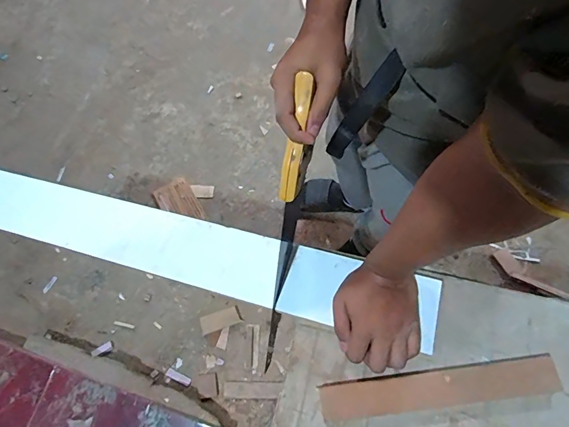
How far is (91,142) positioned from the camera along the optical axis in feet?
4.771

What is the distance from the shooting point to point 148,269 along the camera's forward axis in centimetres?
54.5

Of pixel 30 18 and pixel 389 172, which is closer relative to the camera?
pixel 389 172

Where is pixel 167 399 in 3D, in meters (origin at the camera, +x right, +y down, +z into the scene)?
(-0.328, 0.516, 1.035)

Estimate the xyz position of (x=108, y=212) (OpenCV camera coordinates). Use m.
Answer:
(-0.280, -0.002, 0.586)

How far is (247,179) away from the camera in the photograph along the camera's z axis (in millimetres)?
1378

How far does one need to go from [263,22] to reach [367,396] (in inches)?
62.37

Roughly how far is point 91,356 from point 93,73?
1.152 m

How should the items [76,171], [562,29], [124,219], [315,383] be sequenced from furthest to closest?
[76,171] > [124,219] > [315,383] > [562,29]

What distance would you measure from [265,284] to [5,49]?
6.115 ft

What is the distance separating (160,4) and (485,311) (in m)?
1.825

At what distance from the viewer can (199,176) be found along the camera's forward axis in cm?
137.4

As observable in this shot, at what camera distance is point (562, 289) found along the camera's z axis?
1302mm

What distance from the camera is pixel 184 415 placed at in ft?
3.337

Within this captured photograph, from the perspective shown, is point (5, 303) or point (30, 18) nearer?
point (5, 303)

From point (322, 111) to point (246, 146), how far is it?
1.043 m

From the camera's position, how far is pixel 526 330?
0.502m

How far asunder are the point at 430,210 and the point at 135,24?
176.1cm

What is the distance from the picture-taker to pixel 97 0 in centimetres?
174.1

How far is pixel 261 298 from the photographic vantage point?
51.3cm

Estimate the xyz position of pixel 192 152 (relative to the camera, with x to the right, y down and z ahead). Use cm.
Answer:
(-35.1, -23.3, 142.2)

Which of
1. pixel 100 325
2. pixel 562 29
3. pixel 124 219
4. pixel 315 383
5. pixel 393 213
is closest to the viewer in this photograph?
pixel 562 29

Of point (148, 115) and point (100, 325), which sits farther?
point (148, 115)
